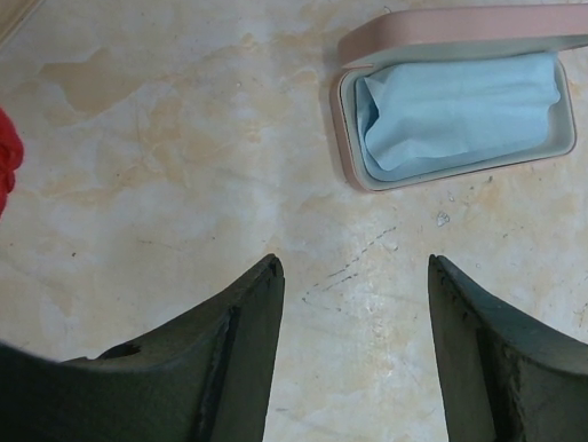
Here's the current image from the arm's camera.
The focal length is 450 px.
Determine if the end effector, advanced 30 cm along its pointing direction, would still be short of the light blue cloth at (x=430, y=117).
no

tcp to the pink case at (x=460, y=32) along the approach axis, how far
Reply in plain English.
The forward distance from the fingertips along the approach axis to the pink case at (x=460, y=32) is 9.5 cm.

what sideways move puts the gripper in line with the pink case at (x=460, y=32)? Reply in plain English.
Measured left/right from the fingertips, the pink case at (x=460, y=32) sits 4.3 cm to the right.

